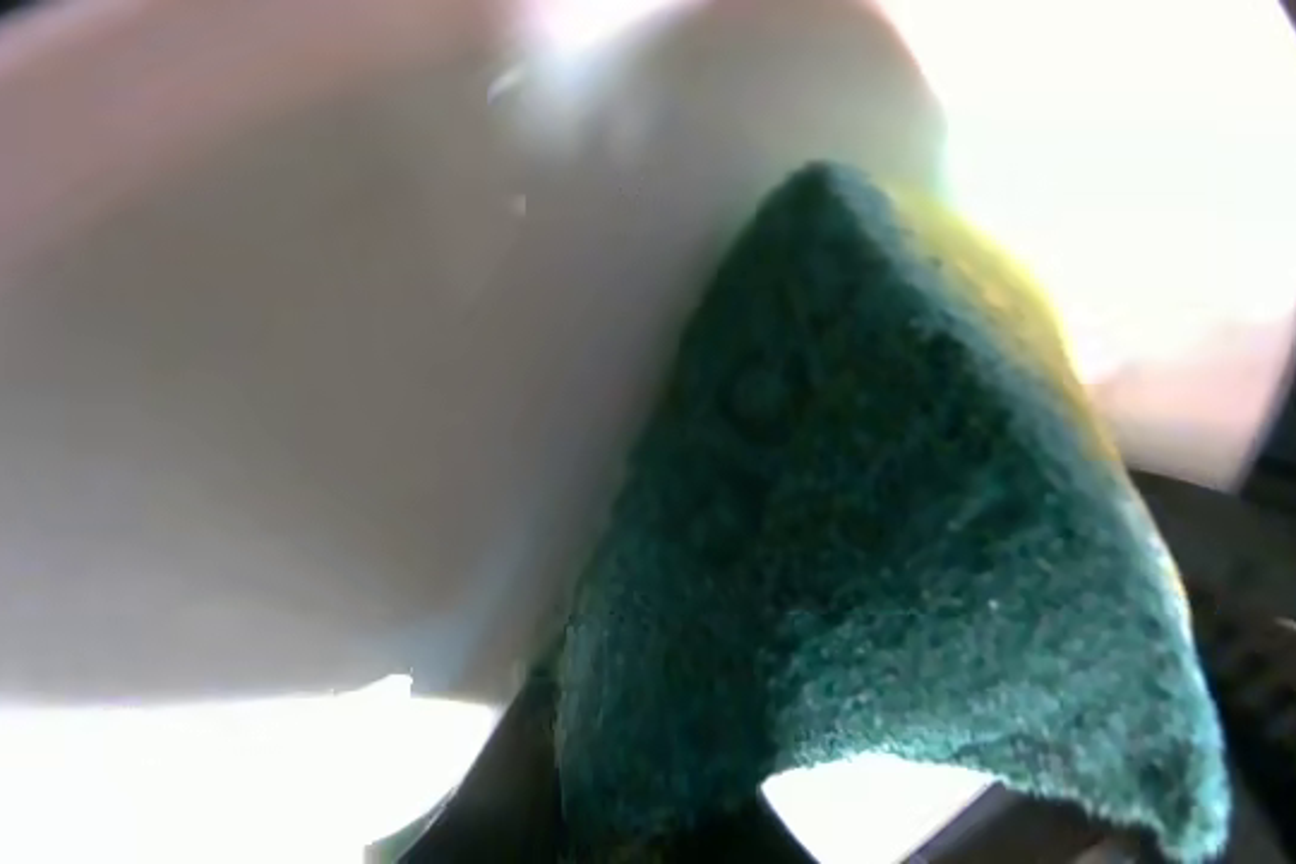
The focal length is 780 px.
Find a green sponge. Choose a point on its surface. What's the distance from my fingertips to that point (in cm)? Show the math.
Where the fingertips would meet: pixel (599, 710), depth ≈ 9.5 cm
Green sponge: pixel (877, 586), depth ≈ 6.6 cm
Ahead = object depth - fingertip depth = 6.6 - 9.5 = -2.9 cm
Right of the fingertips ≈ 2.4 cm
Down from the fingertips ≈ -2.1 cm
Straight-line distance = √(ahead² + right² + down²) = √((-2.9)² + 2.4² + (-2.1)²) = 4.3 cm
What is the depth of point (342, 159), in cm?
6.1
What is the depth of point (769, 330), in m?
0.07
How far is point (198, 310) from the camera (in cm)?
6.2
